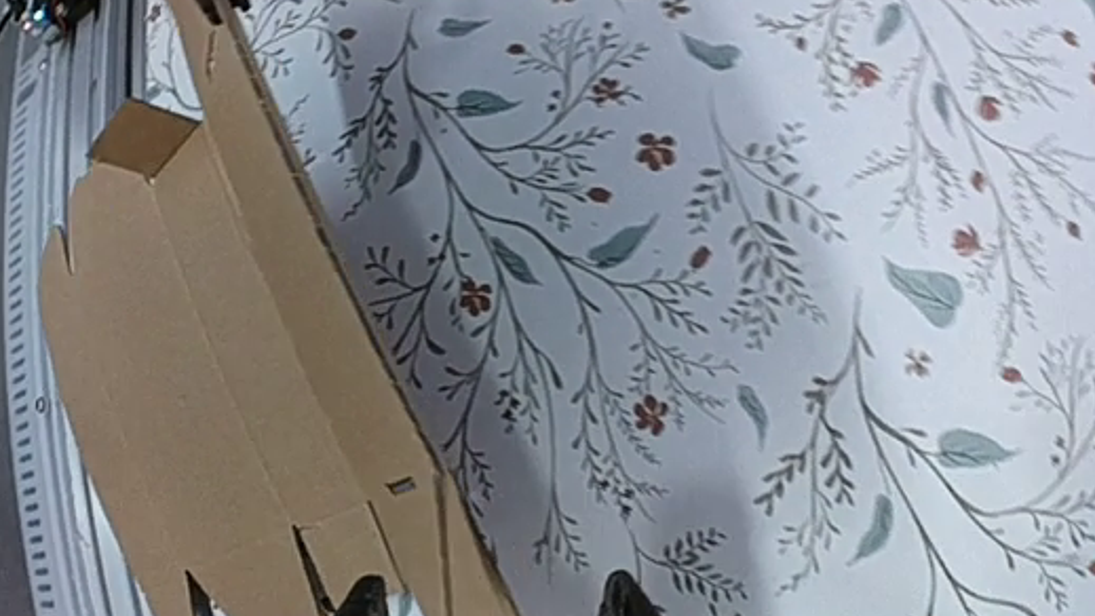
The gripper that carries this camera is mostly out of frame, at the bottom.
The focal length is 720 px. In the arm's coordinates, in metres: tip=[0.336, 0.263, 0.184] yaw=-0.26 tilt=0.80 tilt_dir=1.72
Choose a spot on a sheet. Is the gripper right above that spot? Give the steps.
Sheet: at (707, 68)
Where the gripper would land: (676, 498)
Gap right in the image ≈ 0.029 m
Gap up in the image ≈ 0.170 m
Image right, in the arm's axes = (cos(yaw), sin(yaw)) = (cos(-0.26), sin(-0.26)) = (0.966, -0.257)
Image up, in the arm's axes = (-sin(yaw), cos(yaw)) = (0.257, 0.966)
Move = gap right · image right + gap up · image up = 0.029 · (0.966, -0.257) + 0.170 · (0.257, 0.966) = (0.072, 0.157) m
Target = tip + move = (0.336, 0.263) + (0.072, 0.157) = (0.408, 0.420) m
Length of the move = √(0.072² + 0.157²) = 0.173 m
Lined up (within 0.02 m)? 0.173 ≥ 0.02, so no
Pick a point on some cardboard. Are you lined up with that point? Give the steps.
Cardboard: at (258, 458)
Where the gripper would land: (676, 498)
Gap right in the image ≈ -0.171 m
Gap up in the image ≈ 0.017 m
Image right, in the arm's axes = (cos(yaw), sin(yaw)) = (cos(-0.26), sin(-0.26)) = (0.966, -0.257)
Image up, in the arm's axes = (-sin(yaw), cos(yaw)) = (0.257, 0.966)
Move = gap right · image right + gap up · image up = -0.171 · (0.966, -0.257) + 0.017 · (0.257, 0.966) = (-0.161, 0.060) m
Target = tip + move = (0.336, 0.263) + (-0.161, 0.060) = (0.175, 0.323) m
Length of the move = √((-0.161)² + 0.060²) = 0.172 m
Lined up (within 0.02 m)? 0.172 ≥ 0.02, so no
